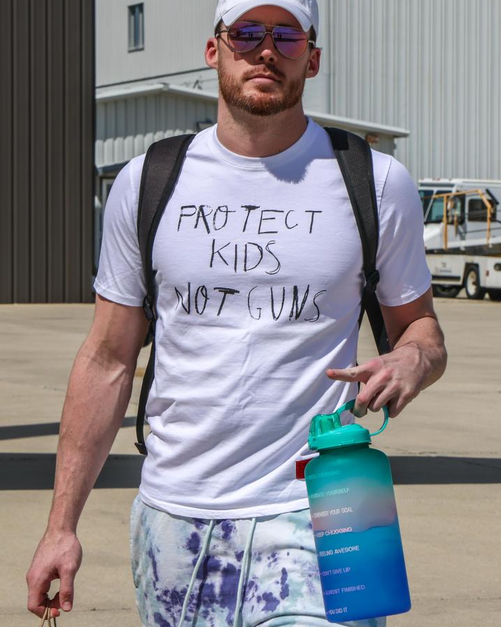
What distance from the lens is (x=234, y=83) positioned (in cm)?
306

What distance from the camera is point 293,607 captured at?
2.90 metres

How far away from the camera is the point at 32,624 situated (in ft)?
18.2

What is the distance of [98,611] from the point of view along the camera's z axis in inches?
225

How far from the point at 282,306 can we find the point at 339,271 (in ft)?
0.45

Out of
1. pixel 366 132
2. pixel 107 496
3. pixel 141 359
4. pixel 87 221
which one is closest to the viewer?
pixel 107 496

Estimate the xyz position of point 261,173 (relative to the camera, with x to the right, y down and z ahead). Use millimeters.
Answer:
(23, -292, 3011)

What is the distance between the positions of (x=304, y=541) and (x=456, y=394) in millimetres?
11299

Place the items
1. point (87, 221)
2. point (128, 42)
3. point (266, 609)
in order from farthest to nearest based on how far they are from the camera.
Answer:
1. point (128, 42)
2. point (87, 221)
3. point (266, 609)

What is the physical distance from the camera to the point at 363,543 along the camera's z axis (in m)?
2.68

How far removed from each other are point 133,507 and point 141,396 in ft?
0.81

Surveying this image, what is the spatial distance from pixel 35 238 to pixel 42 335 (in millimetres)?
8819

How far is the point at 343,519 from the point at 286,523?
251 mm

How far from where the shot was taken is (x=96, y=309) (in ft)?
10.6

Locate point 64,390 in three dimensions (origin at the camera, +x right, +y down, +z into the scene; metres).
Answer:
(-1.79, 0.74, 13.86)

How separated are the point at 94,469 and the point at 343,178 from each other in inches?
32.9

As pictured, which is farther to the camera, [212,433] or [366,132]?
[366,132]

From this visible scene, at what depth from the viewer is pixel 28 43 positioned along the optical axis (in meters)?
29.6

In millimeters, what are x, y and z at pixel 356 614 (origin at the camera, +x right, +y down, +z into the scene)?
(199, 564, 2701)

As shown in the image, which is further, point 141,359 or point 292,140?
point 141,359

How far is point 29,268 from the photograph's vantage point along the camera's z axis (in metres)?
29.5

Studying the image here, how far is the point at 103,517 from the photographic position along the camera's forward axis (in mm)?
7645

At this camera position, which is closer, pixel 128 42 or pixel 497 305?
pixel 497 305
